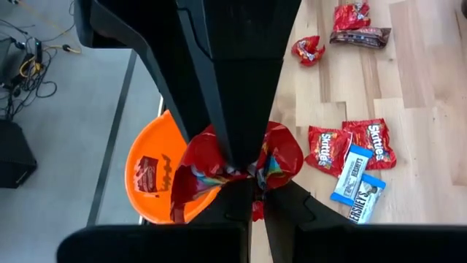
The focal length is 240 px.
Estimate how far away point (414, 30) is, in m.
0.418
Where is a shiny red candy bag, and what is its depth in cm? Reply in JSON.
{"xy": [351, 14], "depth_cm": 44.3}
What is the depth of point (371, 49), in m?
0.433
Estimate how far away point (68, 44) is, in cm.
228.1
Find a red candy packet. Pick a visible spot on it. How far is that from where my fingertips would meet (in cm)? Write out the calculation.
Where the fingertips would meet: pixel (257, 175), depth ≈ 11.0 cm
Red candy packet: pixel (330, 141), depth ≈ 39.4 cm
Forward = object depth - fingertip depth = 39.4 - 11.0 = 28.4 cm
Right of the fingertips ≈ 14.8 cm
Down from the fingertips ≈ -0.6 cm
Distance = √(forward² + right² + down²) = √(28.4² + 14.8² + (-0.6)²) = 32.0 cm
